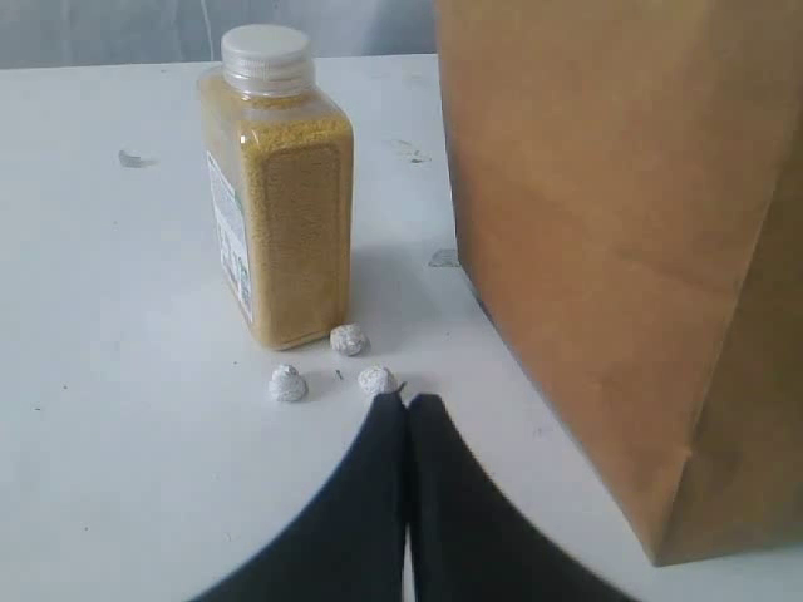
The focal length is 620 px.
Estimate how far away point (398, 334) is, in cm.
35.1
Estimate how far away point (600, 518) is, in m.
0.27
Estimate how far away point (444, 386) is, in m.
0.32
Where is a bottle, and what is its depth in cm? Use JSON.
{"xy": [280, 141], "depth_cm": 26.5}
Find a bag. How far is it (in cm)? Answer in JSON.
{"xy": [670, 178], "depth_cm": 17.2}
